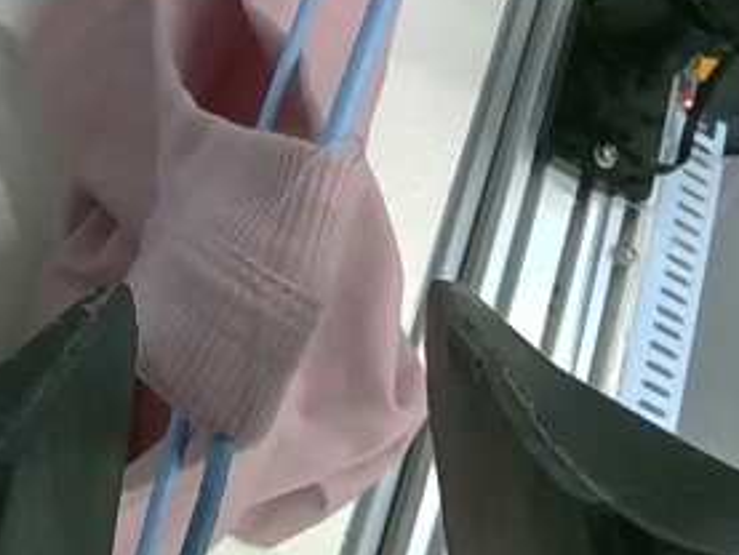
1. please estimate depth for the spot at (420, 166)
I'd estimate 528 millimetres.
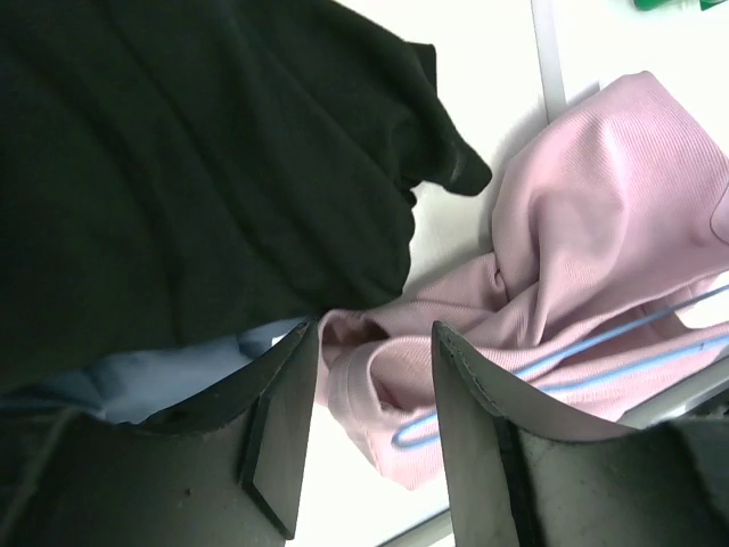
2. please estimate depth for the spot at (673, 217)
I'd estimate 278 millimetres.
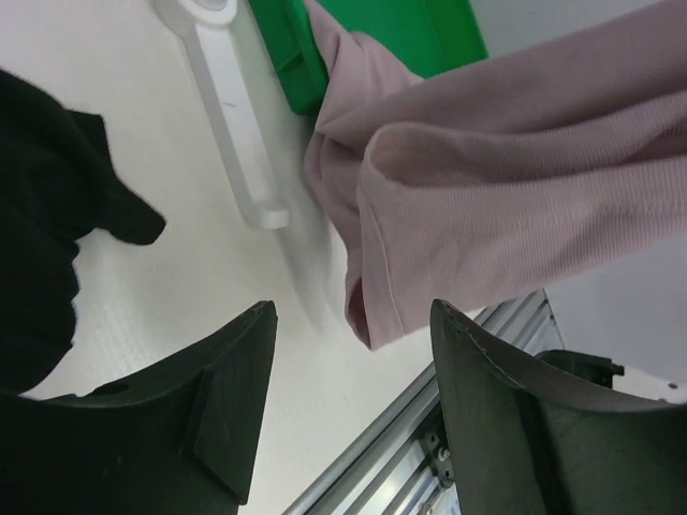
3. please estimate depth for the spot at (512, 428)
I'd estimate 73 millimetres.
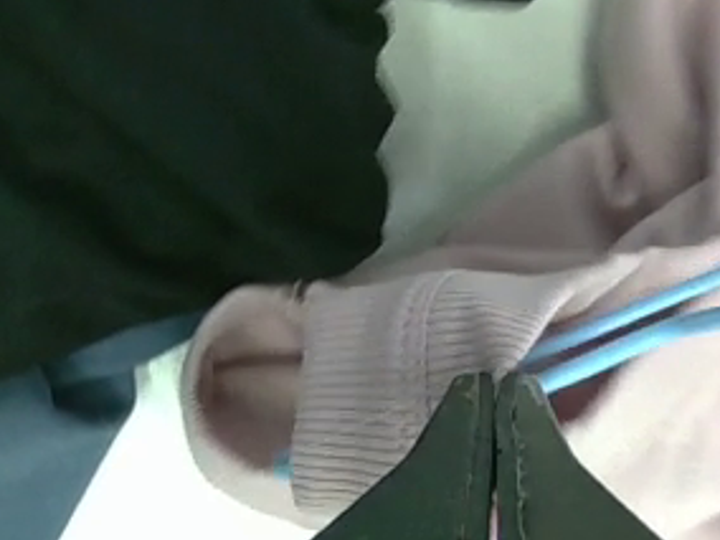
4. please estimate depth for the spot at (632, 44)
I'd estimate 262 millimetres.
